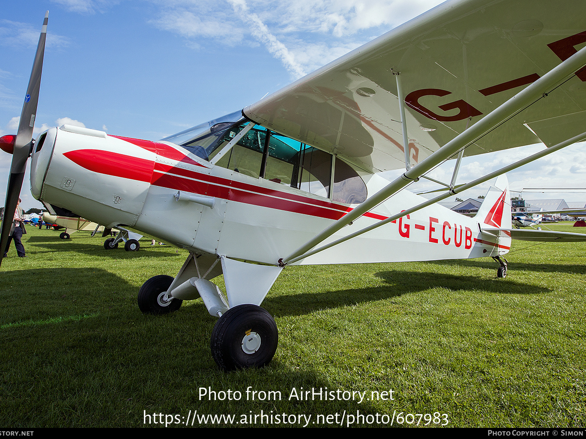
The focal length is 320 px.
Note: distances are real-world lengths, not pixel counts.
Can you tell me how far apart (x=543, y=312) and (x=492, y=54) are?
11.5 feet

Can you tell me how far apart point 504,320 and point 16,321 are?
5.81m

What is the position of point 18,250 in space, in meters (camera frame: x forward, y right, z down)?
(9.39, -8.08, 0.91)

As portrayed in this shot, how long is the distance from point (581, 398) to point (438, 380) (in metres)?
0.91

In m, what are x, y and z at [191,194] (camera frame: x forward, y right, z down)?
(2.90, -0.93, -0.23)

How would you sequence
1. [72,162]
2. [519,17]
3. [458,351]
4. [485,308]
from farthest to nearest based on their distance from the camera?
1. [485,308]
2. [458,351]
3. [72,162]
4. [519,17]

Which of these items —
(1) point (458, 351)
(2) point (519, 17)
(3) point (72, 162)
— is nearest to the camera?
(2) point (519, 17)

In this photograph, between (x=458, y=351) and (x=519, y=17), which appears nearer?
(x=519, y=17)

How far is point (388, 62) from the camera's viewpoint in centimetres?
251

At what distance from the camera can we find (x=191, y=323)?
3688mm

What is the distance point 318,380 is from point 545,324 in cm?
296

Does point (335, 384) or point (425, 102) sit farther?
point (425, 102)

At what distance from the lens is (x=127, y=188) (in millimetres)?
2651

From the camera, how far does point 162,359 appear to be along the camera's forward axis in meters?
2.73

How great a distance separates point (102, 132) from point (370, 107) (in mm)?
2459

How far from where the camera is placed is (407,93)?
9.56 ft

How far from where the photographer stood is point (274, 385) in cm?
236

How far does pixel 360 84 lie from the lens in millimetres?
2791

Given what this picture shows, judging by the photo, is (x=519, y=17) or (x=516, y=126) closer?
(x=519, y=17)

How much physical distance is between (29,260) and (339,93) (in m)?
10.0

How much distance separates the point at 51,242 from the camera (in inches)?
570

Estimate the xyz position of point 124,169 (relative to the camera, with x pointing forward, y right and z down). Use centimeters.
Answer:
(264, -139, -42)

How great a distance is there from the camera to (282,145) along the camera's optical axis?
11.7 feet
